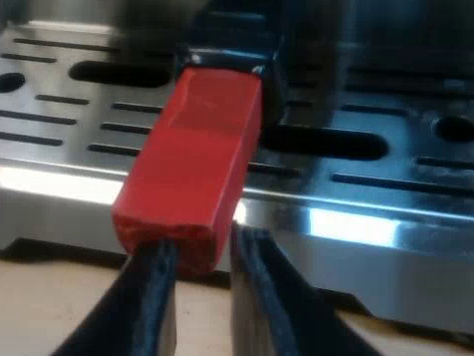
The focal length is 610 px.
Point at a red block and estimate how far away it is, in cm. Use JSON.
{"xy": [195, 156], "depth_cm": 13.3}
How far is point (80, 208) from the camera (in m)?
0.26
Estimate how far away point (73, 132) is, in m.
0.29
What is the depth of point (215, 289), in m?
0.28
